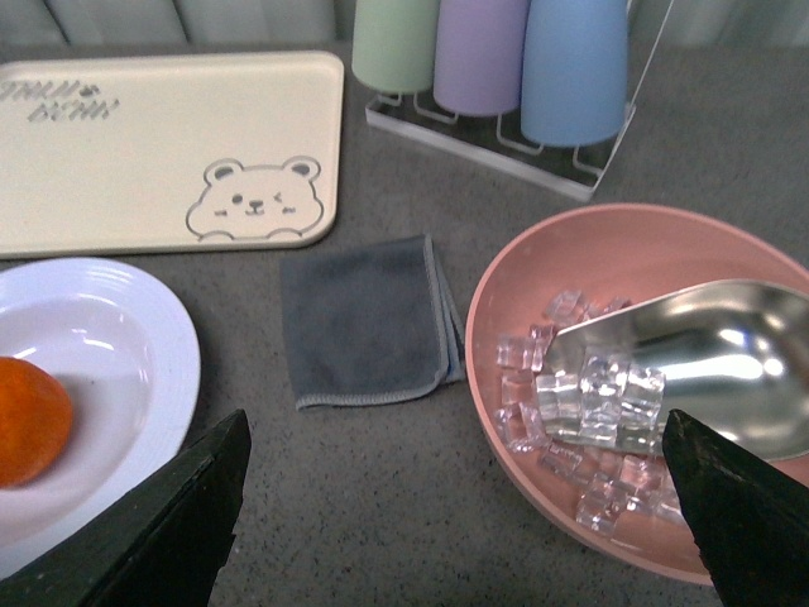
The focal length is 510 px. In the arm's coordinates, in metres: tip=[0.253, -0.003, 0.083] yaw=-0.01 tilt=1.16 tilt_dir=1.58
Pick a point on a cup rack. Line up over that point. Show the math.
Cup rack: at (493, 142)
Where the gripper would land: (432, 582)
Gap right in the picture ~ 0.064 m
Gap up in the picture ~ 0.355 m
Picture right, in the arm's axes = (cos(yaw), sin(yaw)) = (cos(-0.01), sin(-0.01)) = (1.000, -0.010)
Picture up, in the arm's axes = (-sin(yaw), cos(yaw)) = (0.010, 1.000)
Move = gap right * picture right + gap up * picture up = 0.064 * (1.000, -0.010) + 0.355 * (0.010, 1.000) = (0.068, 0.354) m
Target = tip + move = (0.253, -0.003) + (0.068, 0.354) = (0.321, 0.351) m
Distance to move = sqrt(0.068**2 + 0.354**2) = 0.360 m
Lined up before the move (within 0.02 m)? 0.360 >= 0.02, so no
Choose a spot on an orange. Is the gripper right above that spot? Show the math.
Orange: at (34, 404)
Where the gripper would land: (432, 582)
Gap right in the picture ~ -0.224 m
Gap up in the picture ~ 0.082 m
Picture right, in the arm's axes = (cos(yaw), sin(yaw)) = (cos(-0.01), sin(-0.01)) = (1.000, -0.010)
Picture up, in the arm's axes = (-sin(yaw), cos(yaw)) = (0.010, 1.000)
Move = gap right * picture right + gap up * picture up = -0.224 * (1.000, -0.010) + 0.082 * (0.010, 1.000) = (-0.223, 0.084) m
Target = tip + move = (0.253, -0.003) + (-0.223, 0.084) = (0.030, 0.081) m
Distance to move = sqrt((-0.223)**2 + 0.084**2) = 0.238 m
Lined up (within 0.02 m)? 0.238 >= 0.02, so no
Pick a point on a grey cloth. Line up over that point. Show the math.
Grey cloth: at (372, 323)
Where the gripper would land: (432, 582)
Gap right in the picture ~ -0.039 m
Gap up in the picture ~ 0.162 m
Picture right, in the arm's axes = (cos(yaw), sin(yaw)) = (cos(-0.01), sin(-0.01)) = (1.000, -0.010)
Picture up, in the arm's axes = (-sin(yaw), cos(yaw)) = (0.010, 1.000)
Move = gap right * picture right + gap up * picture up = -0.039 * (1.000, -0.010) + 0.162 * (0.010, 1.000) = (-0.037, 0.162) m
Target = tip + move = (0.253, -0.003) + (-0.037, 0.162) = (0.216, 0.159) m
Distance to move = sqrt((-0.037)**2 + 0.162**2) = 0.166 m
Lined up before the move (within 0.02 m)? 0.166 >= 0.02, so no
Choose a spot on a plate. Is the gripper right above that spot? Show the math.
Plate: at (99, 323)
Where the gripper would land: (432, 582)
Gap right in the picture ~ -0.232 m
Gap up in the picture ~ 0.159 m
Picture right, in the arm's axes = (cos(yaw), sin(yaw)) = (cos(-0.01), sin(-0.01)) = (1.000, -0.010)
Picture up, in the arm's axes = (-sin(yaw), cos(yaw)) = (0.010, 1.000)
Move = gap right * picture right + gap up * picture up = -0.232 * (1.000, -0.010) + 0.159 * (0.010, 1.000) = (-0.230, 0.161) m
Target = tip + move = (0.253, -0.003) + (-0.230, 0.161) = (0.023, 0.158) m
Distance to move = sqrt((-0.230)**2 + 0.161**2) = 0.281 m
Lined up (within 0.02 m)? 0.281 >= 0.02, so no
